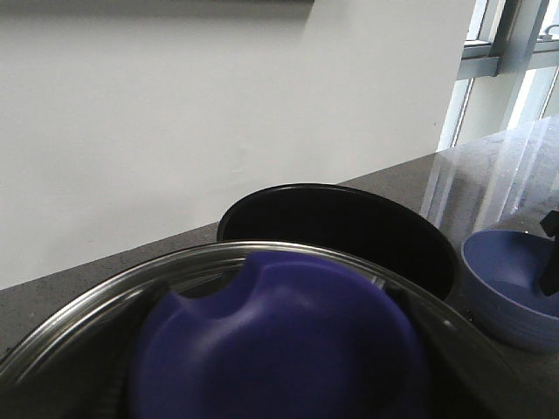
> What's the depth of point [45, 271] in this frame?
45 centimetres.
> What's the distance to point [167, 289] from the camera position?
9 centimetres.
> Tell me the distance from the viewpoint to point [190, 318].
9 centimetres.
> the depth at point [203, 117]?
49 centimetres.
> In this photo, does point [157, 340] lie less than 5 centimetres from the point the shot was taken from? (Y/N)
N.
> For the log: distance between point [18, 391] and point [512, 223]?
70 centimetres.
